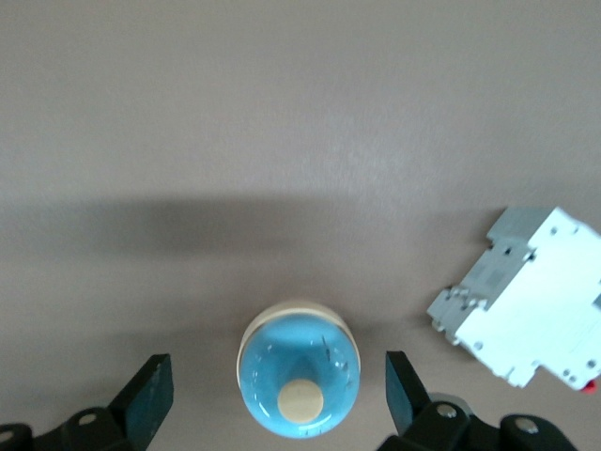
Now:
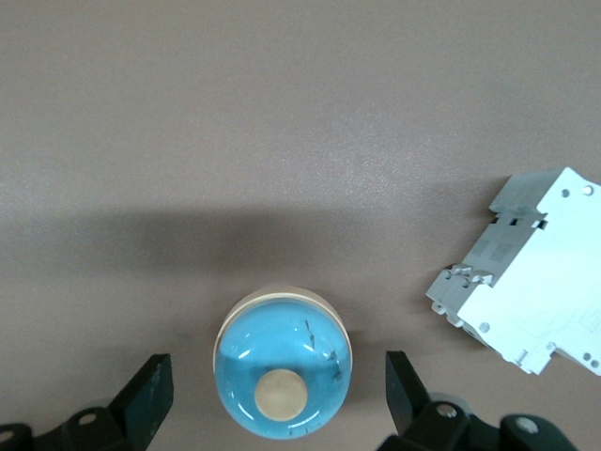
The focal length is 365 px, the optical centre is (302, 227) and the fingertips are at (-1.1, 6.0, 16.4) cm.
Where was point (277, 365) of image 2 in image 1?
[297, 375]
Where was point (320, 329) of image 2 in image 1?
[334, 342]
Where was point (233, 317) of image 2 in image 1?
[256, 329]
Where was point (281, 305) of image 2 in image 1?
[299, 321]
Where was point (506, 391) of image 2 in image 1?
[495, 400]
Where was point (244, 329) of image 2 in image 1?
[266, 341]
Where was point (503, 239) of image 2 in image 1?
[498, 266]
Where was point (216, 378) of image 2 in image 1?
[240, 383]
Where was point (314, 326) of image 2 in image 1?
[329, 340]
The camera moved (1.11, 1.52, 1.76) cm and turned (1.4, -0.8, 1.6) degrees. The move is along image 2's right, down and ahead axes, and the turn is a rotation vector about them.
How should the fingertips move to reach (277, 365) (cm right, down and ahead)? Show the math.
Match in image 1: (297, 375)
Lens distortion: small
Without the rotation = (297, 375) rotated by (-1.4, 0.8, -1.6) degrees = (306, 385)
Parallax in x = 306 - 277 = 29 px
Pixels from centre = 306 - 302 = 4 px
Depth = (focal length · move right - pixels from centre · move ahead) / parallax = (365 · 1.11 - 4 · 1.76) / 29 = (405.15 - 7.04) / 29 = 398.11 / 29 = 13.7 cm
Right of the camera = (x - centre x) · depth / focal length = (277 - 302) · 13.7 / 365 = -0.9 cm
Down from the camera = (y - centre y) · depth / focal length = (365 - 227) · 13.7 / 365 = 5.2 cm
From the fingertips = (right, down, depth) - fingertips = (-0.9, 5.2, 13.7) - (-1.1, 6.0, 16.4) = (0.2, -0.8, -2.7) cm
If I closed now, would that point be between the fingertips? maybe
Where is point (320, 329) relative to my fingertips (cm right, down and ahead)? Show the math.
Match in image 1: (334, 342)
Lens distortion: small
Without the rotation = (334, 342) rotated by (-1.4, 0.8, -1.6) degrees = (343, 351)
Parallax in x = 343 - 320 = 23 px
Pixels from centre = 343 - 302 = 41 px
Depth = (focal length · move right - pixels from centre · move ahead) / parallax = (365 · 1.11 - 41 · 1.76) / 23 = (405.15 - 72.16) / 23 = 332.99 / 23 = 14.5 cm
Right of the camera = (x - centre x) · depth / focal length = (320 - 302) · 14.5 / 365 = 0.7 cm
Down from the camera = (y - centre y) · depth / focal length = (329 - 227) · 14.5 / 365 = 4.1 cm
From the fingertips = (right, down, depth) - fingertips = (0.7, 4.1, 14.5) - (-1.1, 6.0, 16.4) = (1.8, -1.9, -1.9) cm
If I closed now, would that point be between the fingertips? no
